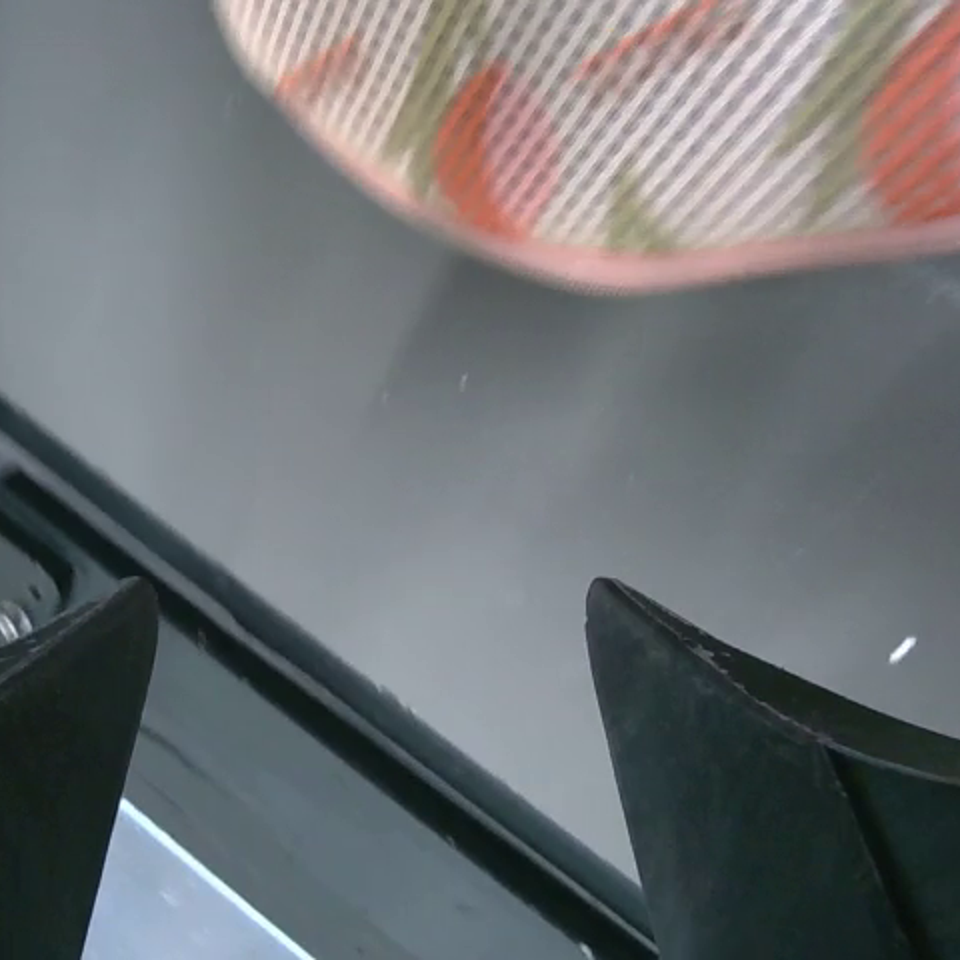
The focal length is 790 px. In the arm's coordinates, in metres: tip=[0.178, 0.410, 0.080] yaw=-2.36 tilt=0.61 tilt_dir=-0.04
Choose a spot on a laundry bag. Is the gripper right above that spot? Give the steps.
Laundry bag: pixel (601, 145)
Going straight down, the gripper lands at: (486, 464)
Error right in the image ≈ 0.030 m
Error up in the image ≈ 0.079 m
Image right, in the arm's axes = (cos(yaw), sin(yaw)) = (cos(-2.36), sin(-2.36)) = (-0.710, -0.704)
Image up, in the arm's axes = (-sin(yaw), cos(yaw)) = (0.704, -0.710)
Move = error right × image right + error up × image up = 0.030 × (-0.710, -0.704) + 0.079 × (0.704, -0.710) = (0.034, -0.077) m
Goal = tip + move = (0.178, 0.410) + (0.034, -0.077) = (0.212, 0.333) m
Distance to move = √(0.034² + (-0.077)²) = 0.084 m
Lined up (within 0.02 m)? 0.084 ≥ 0.02, so no
